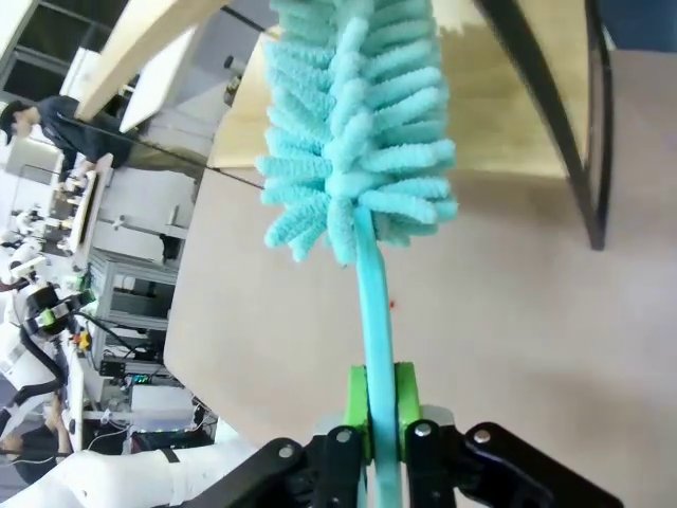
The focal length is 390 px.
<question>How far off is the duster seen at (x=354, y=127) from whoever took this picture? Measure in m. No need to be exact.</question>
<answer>Approximately 0.12 meters.</answer>
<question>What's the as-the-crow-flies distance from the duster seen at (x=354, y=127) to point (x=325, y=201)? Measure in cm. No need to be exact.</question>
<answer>Just about 3 centimeters.</answer>
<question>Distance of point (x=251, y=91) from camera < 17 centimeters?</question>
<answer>nope</answer>
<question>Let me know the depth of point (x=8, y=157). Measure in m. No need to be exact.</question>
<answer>Roughly 3.28 meters.</answer>
